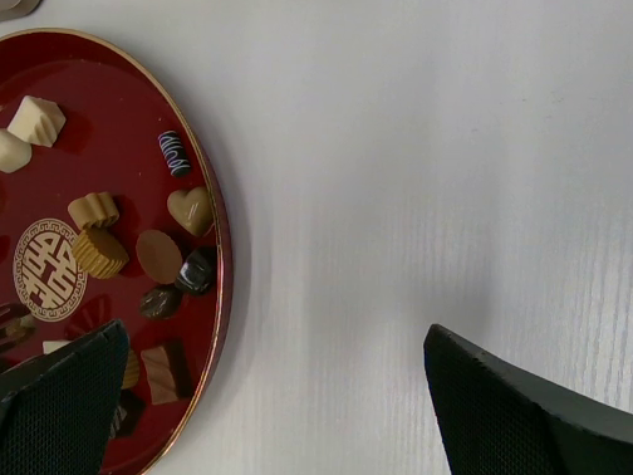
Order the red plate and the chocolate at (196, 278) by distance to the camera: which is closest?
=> The chocolate
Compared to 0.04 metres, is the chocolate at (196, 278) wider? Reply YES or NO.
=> NO
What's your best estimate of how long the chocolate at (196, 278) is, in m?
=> 0.027 metres
